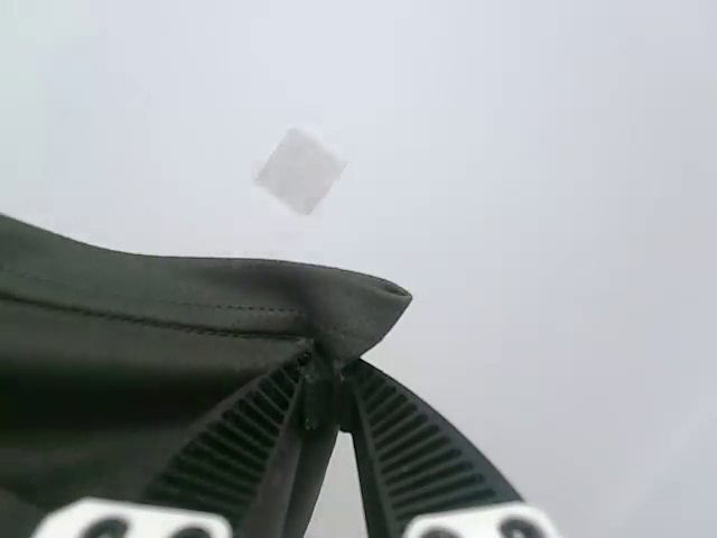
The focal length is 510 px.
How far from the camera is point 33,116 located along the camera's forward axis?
42.3cm

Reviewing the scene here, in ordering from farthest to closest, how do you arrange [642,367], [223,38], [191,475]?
1. [642,367]
2. [223,38]
3. [191,475]

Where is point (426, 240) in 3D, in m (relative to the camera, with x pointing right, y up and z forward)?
(0.067, 0.023, 0.474)

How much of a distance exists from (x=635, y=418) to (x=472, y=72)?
392 mm

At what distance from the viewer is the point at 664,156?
472 mm

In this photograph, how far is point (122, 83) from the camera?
16.68 inches

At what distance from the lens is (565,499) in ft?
1.814

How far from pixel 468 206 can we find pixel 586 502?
356mm

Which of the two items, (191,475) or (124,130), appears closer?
(191,475)

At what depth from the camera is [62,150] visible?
432 mm

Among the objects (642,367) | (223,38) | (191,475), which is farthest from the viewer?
(642,367)

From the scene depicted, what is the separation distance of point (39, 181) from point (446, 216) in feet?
1.169

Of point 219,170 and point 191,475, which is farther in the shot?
point 219,170

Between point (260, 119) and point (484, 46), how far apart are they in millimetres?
203

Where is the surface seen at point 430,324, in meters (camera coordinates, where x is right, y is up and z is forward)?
(0.074, -0.058, 0.493)

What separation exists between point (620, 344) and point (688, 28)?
0.298m

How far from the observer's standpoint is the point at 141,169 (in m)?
0.441

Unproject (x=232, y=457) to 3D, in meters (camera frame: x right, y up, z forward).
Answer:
(-0.022, -0.034, 0.090)

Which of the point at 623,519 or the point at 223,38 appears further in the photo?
the point at 623,519

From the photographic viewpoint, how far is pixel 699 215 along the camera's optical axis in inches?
19.17

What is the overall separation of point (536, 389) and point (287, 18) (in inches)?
16.53

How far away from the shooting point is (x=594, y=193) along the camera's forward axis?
47.6 cm

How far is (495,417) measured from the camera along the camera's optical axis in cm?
52.3
